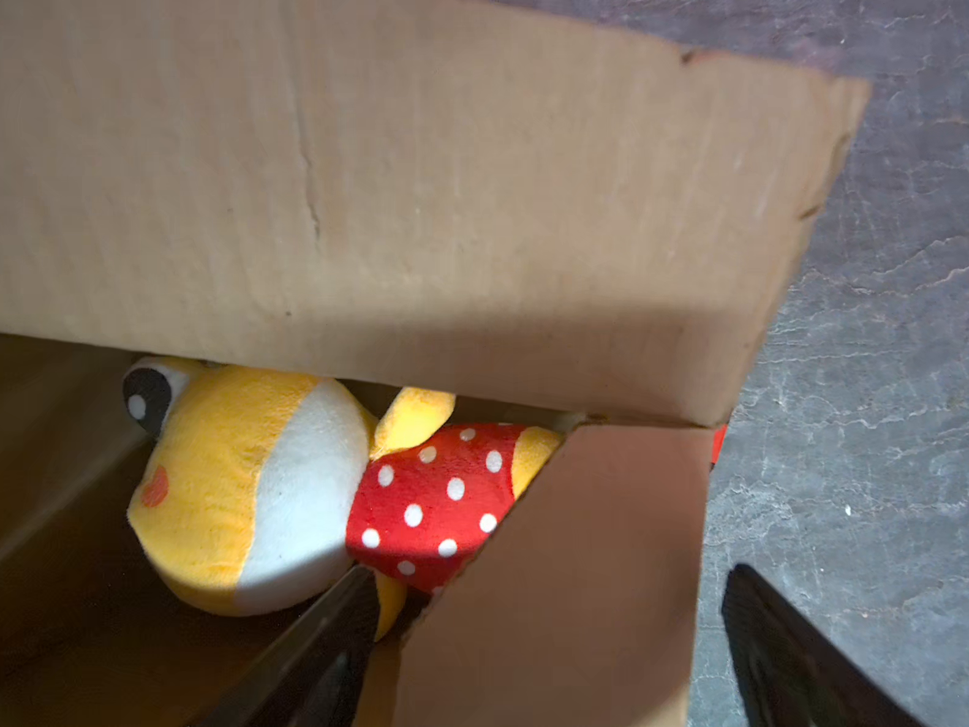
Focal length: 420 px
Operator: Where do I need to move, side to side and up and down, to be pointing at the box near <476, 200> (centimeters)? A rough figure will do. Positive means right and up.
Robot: -1, 8
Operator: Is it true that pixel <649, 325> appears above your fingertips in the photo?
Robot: Yes
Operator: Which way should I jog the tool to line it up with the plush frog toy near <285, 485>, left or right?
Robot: left
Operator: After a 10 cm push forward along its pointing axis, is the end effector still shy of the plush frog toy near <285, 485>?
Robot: No
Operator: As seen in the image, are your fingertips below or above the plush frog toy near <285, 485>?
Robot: Below
